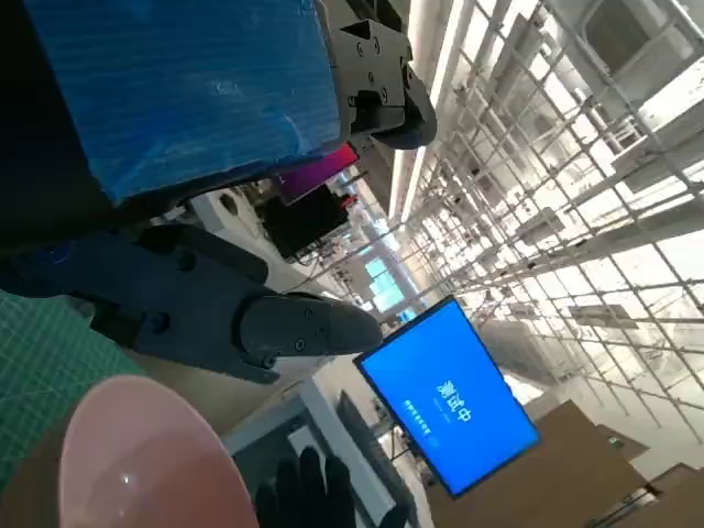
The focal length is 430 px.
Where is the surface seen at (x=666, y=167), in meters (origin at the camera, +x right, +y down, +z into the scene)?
(1.984, -0.623, 2.684)

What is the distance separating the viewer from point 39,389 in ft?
1.140

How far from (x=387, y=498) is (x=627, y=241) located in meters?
3.126

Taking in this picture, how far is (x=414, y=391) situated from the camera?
1.166m

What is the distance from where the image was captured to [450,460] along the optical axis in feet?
3.863

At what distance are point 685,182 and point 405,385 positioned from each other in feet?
8.082

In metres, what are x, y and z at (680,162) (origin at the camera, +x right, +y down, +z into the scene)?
(1.966, -0.623, 2.544)

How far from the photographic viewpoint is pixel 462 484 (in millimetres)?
1182

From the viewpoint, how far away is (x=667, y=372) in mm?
3972

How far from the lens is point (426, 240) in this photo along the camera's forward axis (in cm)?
604.7

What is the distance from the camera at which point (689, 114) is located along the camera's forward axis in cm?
234.5

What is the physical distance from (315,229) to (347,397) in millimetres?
817

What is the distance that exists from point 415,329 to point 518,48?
313.3cm

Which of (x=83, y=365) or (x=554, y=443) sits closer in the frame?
(x=83, y=365)

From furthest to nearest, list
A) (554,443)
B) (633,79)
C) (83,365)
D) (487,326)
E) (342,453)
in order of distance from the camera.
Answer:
(487,326) → (554,443) → (633,79) → (342,453) → (83,365)

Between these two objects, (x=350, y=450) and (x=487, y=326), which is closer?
(x=350, y=450)

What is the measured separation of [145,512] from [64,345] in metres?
0.179

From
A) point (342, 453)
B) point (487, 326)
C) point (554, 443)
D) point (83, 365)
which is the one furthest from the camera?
point (487, 326)

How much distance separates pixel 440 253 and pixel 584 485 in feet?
10.879

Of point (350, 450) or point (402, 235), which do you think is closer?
point (350, 450)

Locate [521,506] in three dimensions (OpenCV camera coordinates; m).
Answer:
(1.319, 1.845, 3.287)

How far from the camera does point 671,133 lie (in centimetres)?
250.9

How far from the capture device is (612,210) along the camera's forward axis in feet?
11.298
